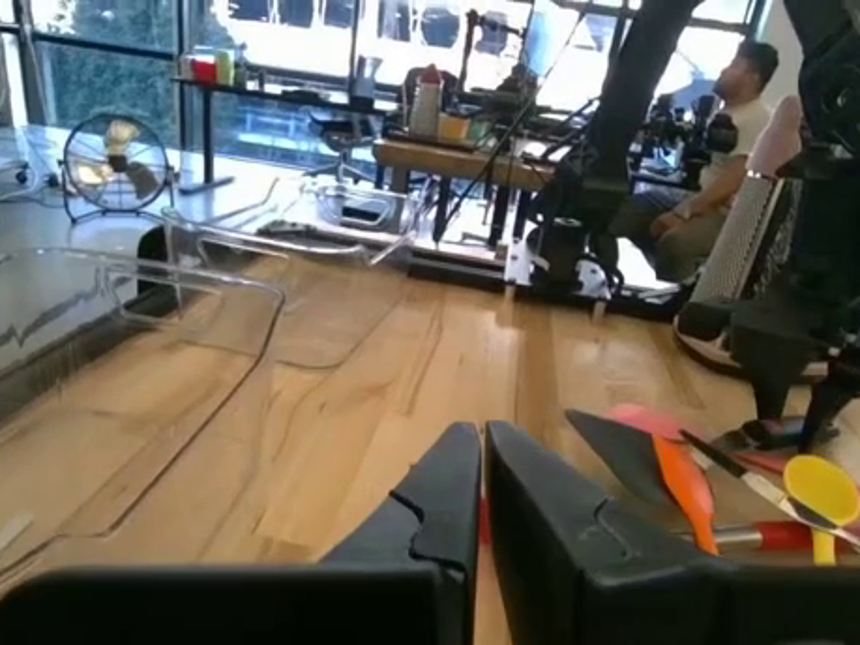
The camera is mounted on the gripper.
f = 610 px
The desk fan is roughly 26.2 in across.
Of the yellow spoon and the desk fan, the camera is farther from the desk fan.
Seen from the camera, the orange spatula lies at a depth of 14.6 in.
